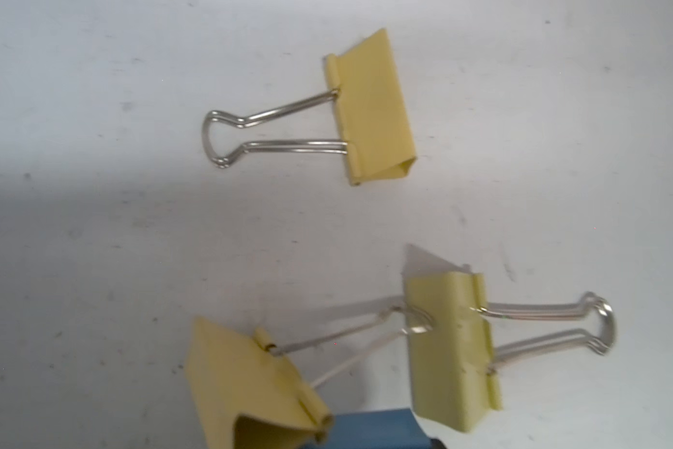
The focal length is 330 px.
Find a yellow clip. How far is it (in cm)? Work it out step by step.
Pixel: (377, 145)
Edge pixels: (204, 148), (403, 100)
Apparent size = sqrt((403 - 204)^2 + (148 - 100)^2) = 205 px
Physical size ≈ 7.8 cm
Depth = focal length * physical size / apparent size = 330 * 7.8 / 205 = 12.6 cm
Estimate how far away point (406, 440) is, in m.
0.083
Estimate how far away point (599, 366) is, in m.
0.147
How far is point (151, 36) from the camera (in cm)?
12.8
